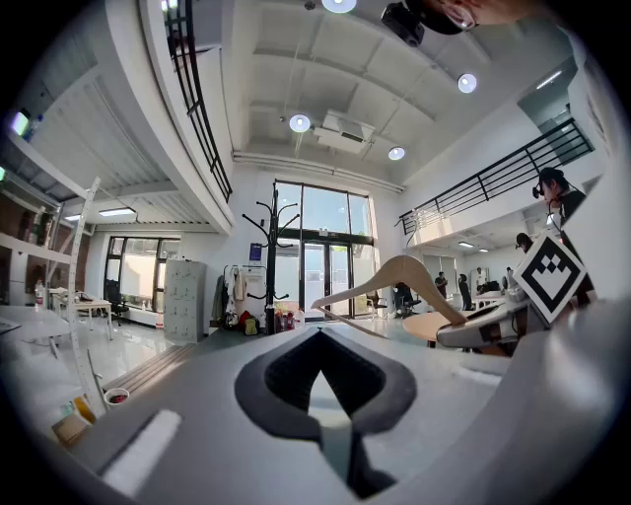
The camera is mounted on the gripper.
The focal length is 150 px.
**Question:** how far is point 350,169 from point 241,130 in real life
Give it in meters.
**Answer:** 3.45

**Question:** Which is nearer to us in this shot, point 178,244 or point 265,146?
**Answer:** point 178,244

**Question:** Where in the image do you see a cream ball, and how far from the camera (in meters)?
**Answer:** not in view

